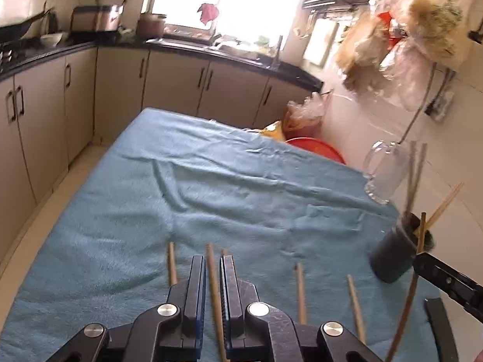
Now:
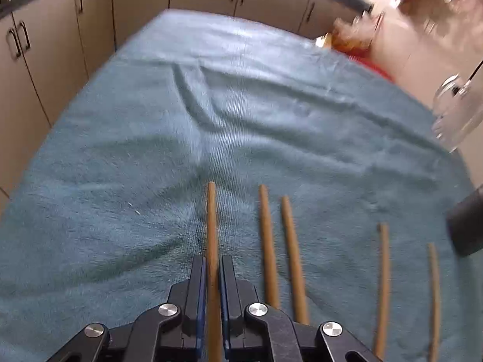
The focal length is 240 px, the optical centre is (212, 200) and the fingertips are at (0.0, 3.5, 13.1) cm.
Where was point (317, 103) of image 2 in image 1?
[254, 187]
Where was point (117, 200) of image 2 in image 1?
[121, 249]
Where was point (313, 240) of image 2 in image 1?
[243, 275]
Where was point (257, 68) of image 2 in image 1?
[211, 163]
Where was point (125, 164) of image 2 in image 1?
[124, 228]
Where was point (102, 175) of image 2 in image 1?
[109, 234]
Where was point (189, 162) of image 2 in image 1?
[164, 230]
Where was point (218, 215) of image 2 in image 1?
[182, 260]
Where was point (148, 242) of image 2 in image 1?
[142, 273]
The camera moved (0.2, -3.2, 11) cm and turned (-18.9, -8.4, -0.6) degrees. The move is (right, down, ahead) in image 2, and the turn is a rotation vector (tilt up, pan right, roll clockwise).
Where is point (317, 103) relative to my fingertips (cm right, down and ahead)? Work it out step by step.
Match in image 1: (254, 187)
Lens distortion: too large to triangulate
Depth ≈ 24.7 cm
Right of the camera ≈ 12.4 cm
Down from the camera ≈ -11.6 cm
Offset = (right, down, depth) − fingertips = (12.4, -11.6, 24.7) − (0.0, 3.5, 13.1) = (12.4, -15.1, 11.6) cm
Is that point where the fingertips would close? no
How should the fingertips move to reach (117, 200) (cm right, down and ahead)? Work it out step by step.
Match in image 1: (121, 249)
Lens distortion: too large to triangulate
Depth ≈ 15.2 cm
Right of the camera ≈ -6.4 cm
Down from the camera ≈ -0.1 cm
Offset = (right, down, depth) − fingertips = (-6.4, -0.1, 15.2) − (0.0, 3.5, 13.1) = (-6.4, -3.6, 2.1) cm
Is that point where the fingertips would close? no
